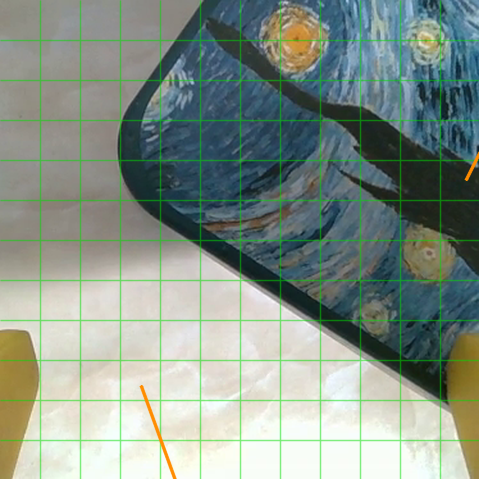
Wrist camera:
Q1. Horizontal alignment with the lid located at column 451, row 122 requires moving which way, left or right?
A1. right

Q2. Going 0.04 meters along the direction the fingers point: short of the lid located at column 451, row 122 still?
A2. yes

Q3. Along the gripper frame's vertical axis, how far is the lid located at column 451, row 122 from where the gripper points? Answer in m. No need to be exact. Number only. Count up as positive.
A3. +0.02

